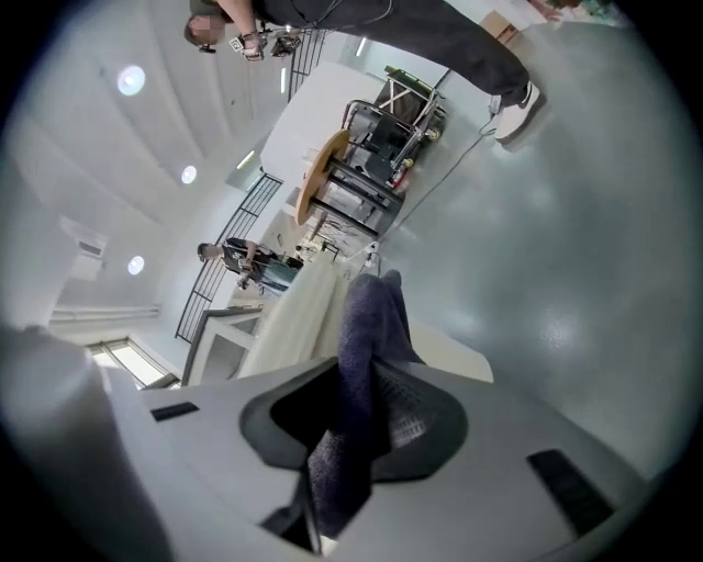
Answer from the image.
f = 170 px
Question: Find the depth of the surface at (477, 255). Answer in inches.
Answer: 17

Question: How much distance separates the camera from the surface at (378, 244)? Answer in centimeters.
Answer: 142

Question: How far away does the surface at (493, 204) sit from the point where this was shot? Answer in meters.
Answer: 0.42

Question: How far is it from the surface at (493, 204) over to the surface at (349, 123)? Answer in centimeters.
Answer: 248

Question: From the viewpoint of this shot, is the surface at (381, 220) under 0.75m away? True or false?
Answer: false

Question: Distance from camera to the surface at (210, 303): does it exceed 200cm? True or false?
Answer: true

